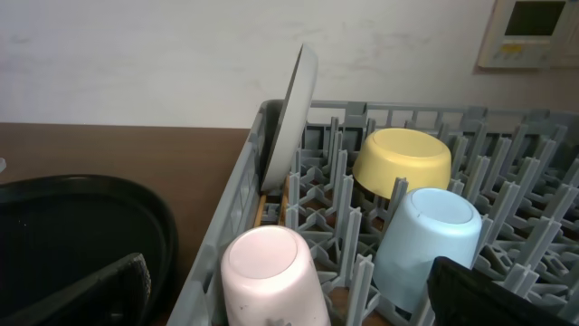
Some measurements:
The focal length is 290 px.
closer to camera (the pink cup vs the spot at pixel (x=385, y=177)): the pink cup
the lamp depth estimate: not in view
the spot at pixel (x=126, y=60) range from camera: 57.6cm
